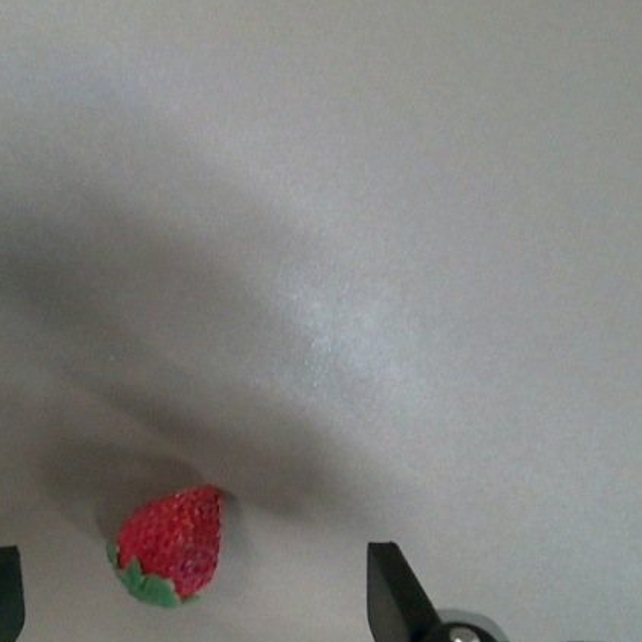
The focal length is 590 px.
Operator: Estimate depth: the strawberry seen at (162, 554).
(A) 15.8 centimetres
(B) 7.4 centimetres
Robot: A
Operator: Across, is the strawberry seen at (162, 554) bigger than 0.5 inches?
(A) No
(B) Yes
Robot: B
